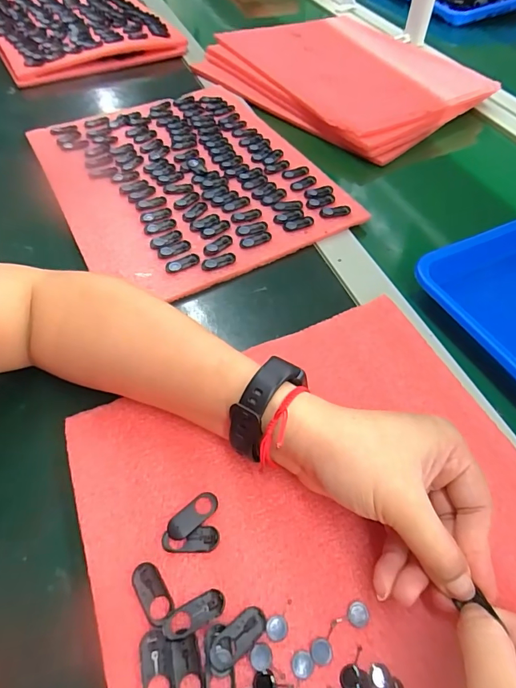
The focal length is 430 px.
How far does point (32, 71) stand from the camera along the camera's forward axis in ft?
2.019

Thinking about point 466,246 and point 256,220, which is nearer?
point 466,246

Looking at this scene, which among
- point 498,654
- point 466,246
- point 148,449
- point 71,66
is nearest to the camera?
point 498,654

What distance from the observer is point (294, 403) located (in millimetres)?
231

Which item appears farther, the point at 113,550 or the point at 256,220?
the point at 256,220

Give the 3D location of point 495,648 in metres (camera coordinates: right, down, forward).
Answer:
(0.094, 0.120, 0.170)

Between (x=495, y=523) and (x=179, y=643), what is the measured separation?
18.5cm

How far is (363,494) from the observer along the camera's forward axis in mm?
205

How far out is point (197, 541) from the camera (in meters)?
0.249

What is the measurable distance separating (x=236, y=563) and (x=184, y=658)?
48 millimetres

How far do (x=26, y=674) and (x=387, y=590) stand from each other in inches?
9.52

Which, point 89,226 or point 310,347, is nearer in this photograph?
point 310,347

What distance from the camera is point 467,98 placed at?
0.536 m

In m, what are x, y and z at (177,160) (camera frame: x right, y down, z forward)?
(-0.091, -0.210, 0.483)

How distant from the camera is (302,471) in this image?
0.772 ft

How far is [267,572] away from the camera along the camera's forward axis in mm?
241

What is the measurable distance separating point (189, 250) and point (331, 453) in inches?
9.85

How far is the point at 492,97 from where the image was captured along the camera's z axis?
57.5cm

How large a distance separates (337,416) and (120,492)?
0.143 meters

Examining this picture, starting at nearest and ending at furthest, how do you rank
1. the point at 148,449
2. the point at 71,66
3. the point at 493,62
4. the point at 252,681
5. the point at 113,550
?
1. the point at 252,681
2. the point at 113,550
3. the point at 148,449
4. the point at 71,66
5. the point at 493,62

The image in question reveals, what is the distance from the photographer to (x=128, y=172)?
47.2 centimetres

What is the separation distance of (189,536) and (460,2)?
111.4cm

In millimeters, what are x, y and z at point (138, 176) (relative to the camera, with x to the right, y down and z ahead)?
(-130, -185, 468)
